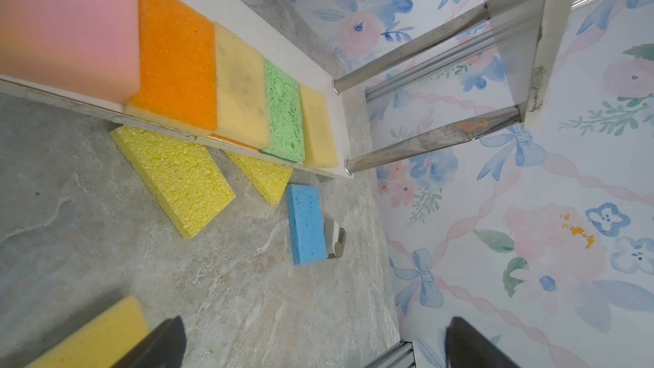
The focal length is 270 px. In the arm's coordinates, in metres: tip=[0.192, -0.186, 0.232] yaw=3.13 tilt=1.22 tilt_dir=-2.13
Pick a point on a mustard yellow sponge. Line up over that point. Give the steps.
Mustard yellow sponge: pixel (57, 357)
Where the gripper would land: (89, 324)
Error right in the image ≈ -0.013 m
Error up in the image ≈ -0.018 m
Image right, in the arm's axes = (cos(yaw), sin(yaw)) = (cos(3.13), sin(3.13)) = (-1.000, 0.012)
Image up, in the arm's axes = (-sin(yaw), cos(yaw)) = (-0.012, -1.000)
Move = error right × image right + error up × image up = -0.013 × (-1.000, 0.012) + (-0.018) × (-0.012, -1.000) = (0.013, 0.018) m
Goal = tip + move = (0.192, -0.186) + (0.013, 0.018) = (0.205, -0.168) m
Length of the move = √(0.013² + 0.018²) = 0.022 m
Already lined up (within 0.02 m)? 0.022 ≥ 0.02, so no
